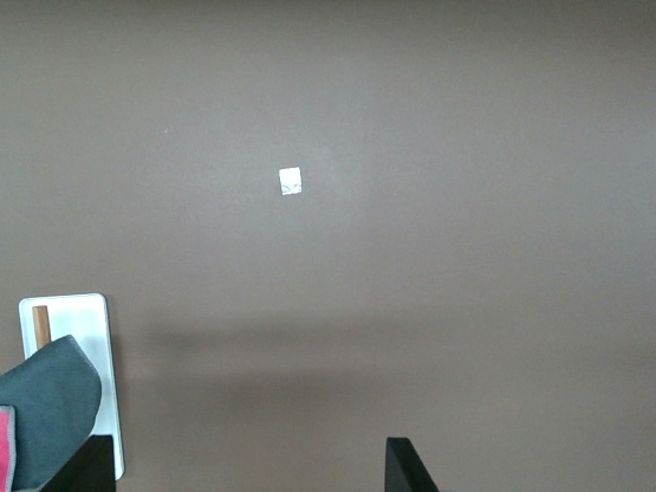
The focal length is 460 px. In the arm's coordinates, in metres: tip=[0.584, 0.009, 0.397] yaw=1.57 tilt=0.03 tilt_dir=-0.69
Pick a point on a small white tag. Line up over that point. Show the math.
Small white tag: pixel (290, 175)
Spot straight below the gripper: (279, 287)
Gap right in the image ≈ 0.016 m
Gap up in the image ≈ 0.135 m
Image right, in the arm's axes = (cos(yaw), sin(yaw)) = (cos(1.57), sin(1.57)) = (0.001, 1.000)
Image up, in the arm's axes = (-sin(yaw), cos(yaw)) = (-1.000, 0.001)
Move = gap right × image right + gap up × image up = 0.016 × (0.001, 1.000) + 0.135 × (-1.000, 0.001) = (-0.135, 0.016) m
Target = tip + move = (0.584, 0.009) + (-0.135, 0.016) = (0.449, 0.025) m
Length of the move = √((-0.135)² + 0.016²) = 0.136 m
Already lined up (within 0.02 m)? 0.136 ≥ 0.02, so no
